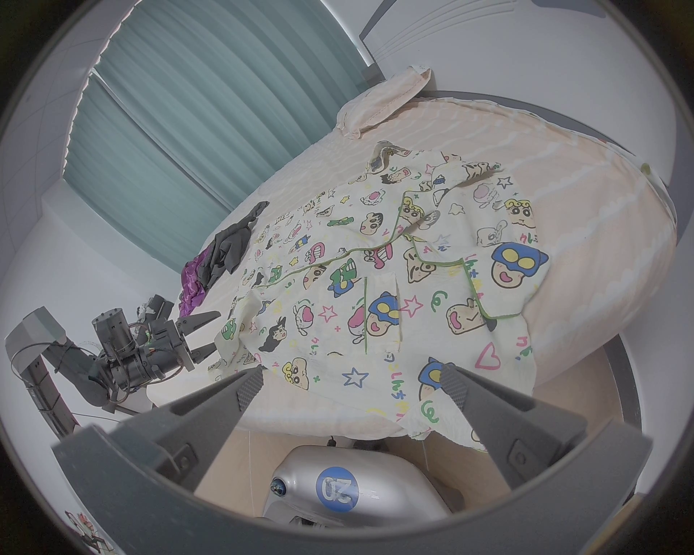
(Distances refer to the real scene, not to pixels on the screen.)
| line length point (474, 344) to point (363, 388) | 108 millimeters |
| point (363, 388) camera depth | 166 millimeters |
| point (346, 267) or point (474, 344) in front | point (474, 344) |
